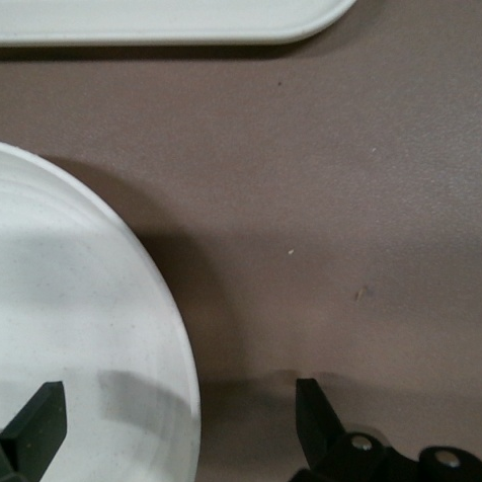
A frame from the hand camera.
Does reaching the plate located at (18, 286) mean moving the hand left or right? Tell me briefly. Left for the plate located at (18, 286).
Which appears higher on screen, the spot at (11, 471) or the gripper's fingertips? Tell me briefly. The gripper's fingertips are higher in the photo.
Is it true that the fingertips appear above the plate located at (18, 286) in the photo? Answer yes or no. No.
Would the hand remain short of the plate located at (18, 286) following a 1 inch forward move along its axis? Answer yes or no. no
